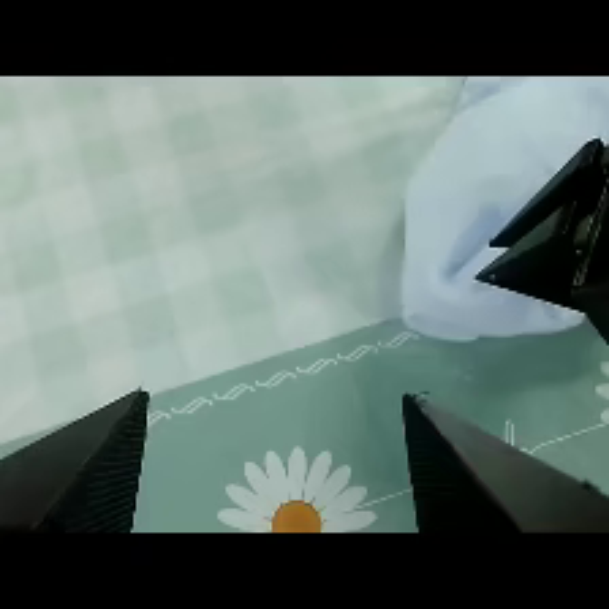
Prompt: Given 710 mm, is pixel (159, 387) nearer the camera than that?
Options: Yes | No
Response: Yes

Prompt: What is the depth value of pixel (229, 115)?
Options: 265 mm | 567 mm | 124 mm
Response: 567 mm

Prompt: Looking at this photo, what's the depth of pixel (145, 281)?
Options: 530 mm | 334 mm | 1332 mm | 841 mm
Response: 530 mm

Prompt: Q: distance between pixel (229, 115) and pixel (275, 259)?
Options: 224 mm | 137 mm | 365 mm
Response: 137 mm

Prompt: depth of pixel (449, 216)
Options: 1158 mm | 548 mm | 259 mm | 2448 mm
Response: 548 mm

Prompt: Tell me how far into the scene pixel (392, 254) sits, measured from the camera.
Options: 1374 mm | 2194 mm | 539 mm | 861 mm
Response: 539 mm

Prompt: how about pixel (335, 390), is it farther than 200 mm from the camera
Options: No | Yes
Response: Yes

